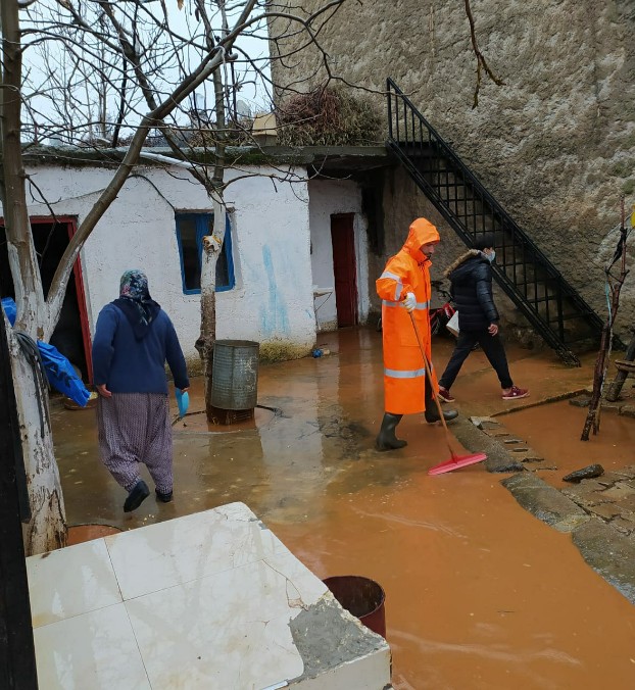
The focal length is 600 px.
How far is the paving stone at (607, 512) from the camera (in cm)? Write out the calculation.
Endpoints: (588, 508), (621, 513)
Actual span ≈ 21.1 cm
Apparent span = √((621 − 588)² + (513 − 508)²) = 33 px
Depth = focal length × actual span ÷ apparent span = 600 × 21.1 ÷ 33 = 383.6 cm
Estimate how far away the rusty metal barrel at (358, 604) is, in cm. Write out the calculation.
Endpoints: (323, 580), (386, 633)
Actual span ≈ 37.1 cm
Apparent span = √((386 − 323)² + (633 − 580)²) = 82 px
Depth = focal length × actual span ÷ apparent span = 600 × 37.1 ÷ 82 = 271.5 cm
